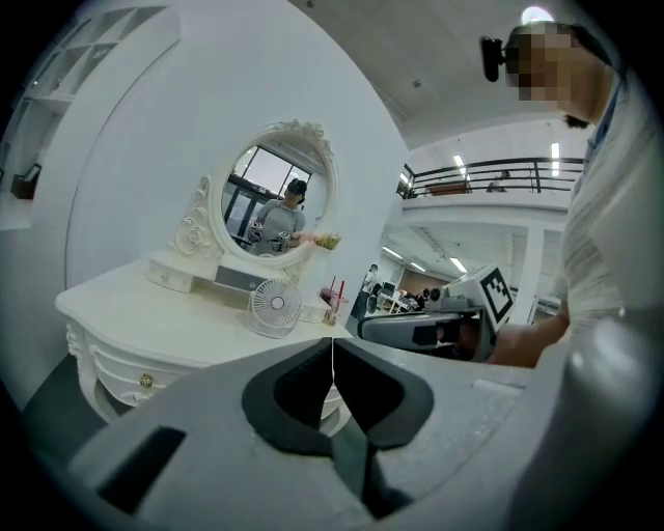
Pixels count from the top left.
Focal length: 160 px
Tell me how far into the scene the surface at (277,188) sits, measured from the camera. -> It's 66.2 cm away.
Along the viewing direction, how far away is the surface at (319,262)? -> Its depth is about 65.0 cm.
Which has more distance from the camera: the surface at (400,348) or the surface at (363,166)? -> That's the surface at (363,166).
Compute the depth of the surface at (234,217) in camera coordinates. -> Its depth is about 58.8 cm.
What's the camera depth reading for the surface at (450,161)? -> Maybe 328.4 cm.
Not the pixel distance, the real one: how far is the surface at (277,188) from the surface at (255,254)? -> Roughly 32.1 cm.
